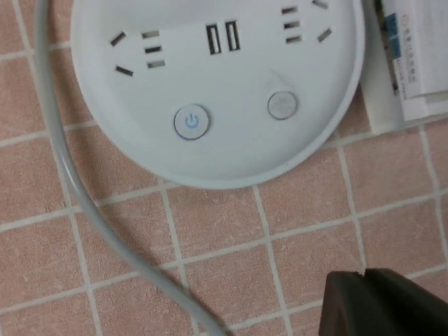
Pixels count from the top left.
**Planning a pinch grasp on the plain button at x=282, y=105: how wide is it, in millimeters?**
Just about 15mm.

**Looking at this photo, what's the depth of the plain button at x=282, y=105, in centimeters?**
It's 22.5cm away.

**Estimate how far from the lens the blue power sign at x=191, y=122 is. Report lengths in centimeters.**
About 21.9cm.

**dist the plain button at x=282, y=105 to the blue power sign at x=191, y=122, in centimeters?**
I get 4.6cm.

